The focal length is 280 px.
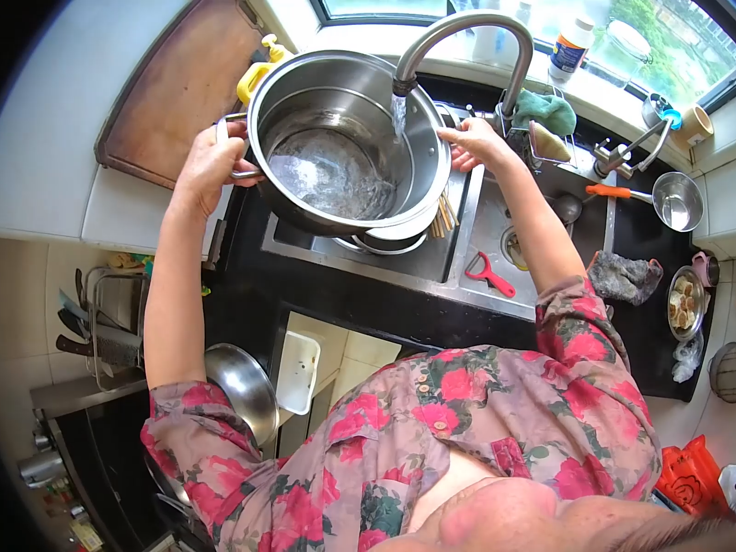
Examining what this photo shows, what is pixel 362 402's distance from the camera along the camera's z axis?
11.89 inches

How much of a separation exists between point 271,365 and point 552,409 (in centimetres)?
58.1

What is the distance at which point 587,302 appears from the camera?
0.259m

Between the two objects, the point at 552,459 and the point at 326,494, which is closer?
the point at 552,459

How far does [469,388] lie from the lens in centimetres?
28.4

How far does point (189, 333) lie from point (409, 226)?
459 mm

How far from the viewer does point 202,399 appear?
241 mm

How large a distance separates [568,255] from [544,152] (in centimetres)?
22.5

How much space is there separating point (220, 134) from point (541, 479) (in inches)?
17.15

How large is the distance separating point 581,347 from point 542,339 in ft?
0.273

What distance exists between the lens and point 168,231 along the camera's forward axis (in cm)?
22.0

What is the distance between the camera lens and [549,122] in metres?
0.388

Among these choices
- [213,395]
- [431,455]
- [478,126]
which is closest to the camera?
[431,455]

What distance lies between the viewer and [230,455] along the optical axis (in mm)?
206

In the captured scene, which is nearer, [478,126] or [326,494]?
[326,494]

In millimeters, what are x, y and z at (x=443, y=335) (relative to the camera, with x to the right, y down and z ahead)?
(146, 115, 527)

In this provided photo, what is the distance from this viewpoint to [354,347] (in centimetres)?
142.5

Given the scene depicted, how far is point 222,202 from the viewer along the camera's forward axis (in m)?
0.589

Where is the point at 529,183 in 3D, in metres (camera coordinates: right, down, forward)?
(0.209, -0.126, 0.316)

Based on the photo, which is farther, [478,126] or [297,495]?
[478,126]

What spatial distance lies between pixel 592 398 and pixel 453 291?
14.36 inches

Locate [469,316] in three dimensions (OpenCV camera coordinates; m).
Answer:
(0.193, 0.078, 0.511)

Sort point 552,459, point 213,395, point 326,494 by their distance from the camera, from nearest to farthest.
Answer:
point 552,459 → point 326,494 → point 213,395
